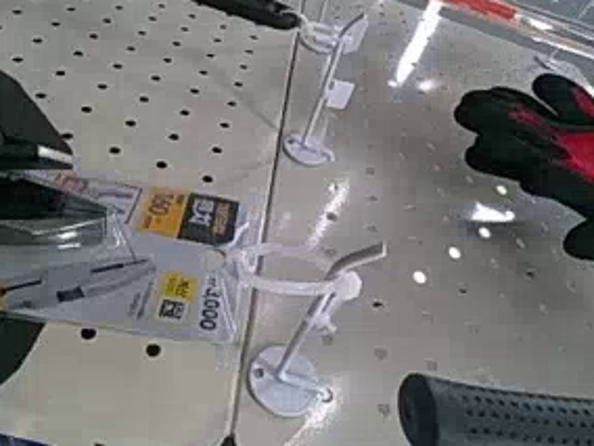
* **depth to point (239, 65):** 14.7 in
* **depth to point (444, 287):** 11.1 in
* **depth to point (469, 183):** 14.6 in
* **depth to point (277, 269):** 9.8 in
